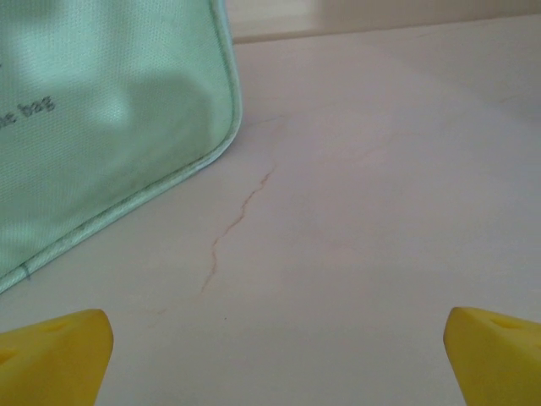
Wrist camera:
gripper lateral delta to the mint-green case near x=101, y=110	0.091 m to the left
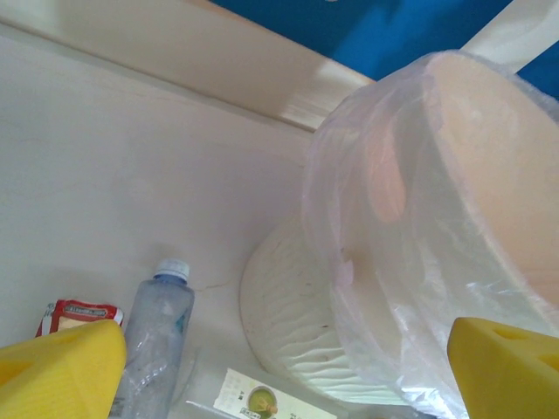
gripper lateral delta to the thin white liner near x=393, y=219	0.059 m to the right
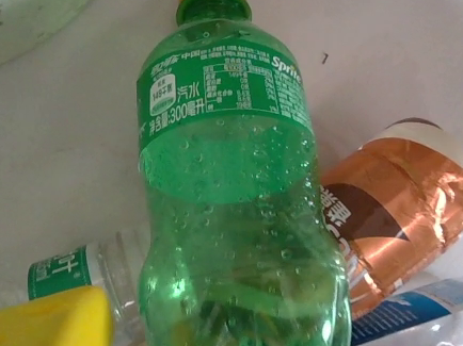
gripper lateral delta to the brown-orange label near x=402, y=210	0.041 m to the right
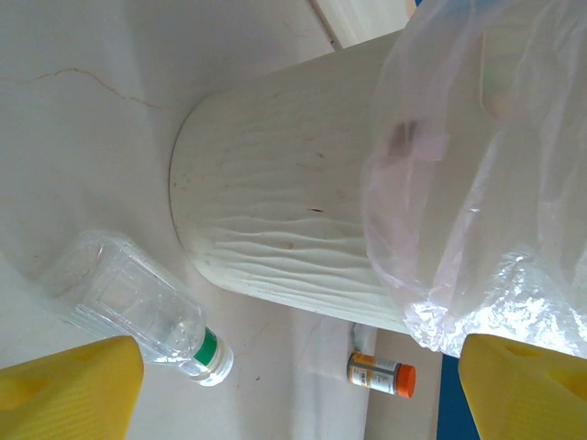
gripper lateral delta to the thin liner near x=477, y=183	0.077 m to the right
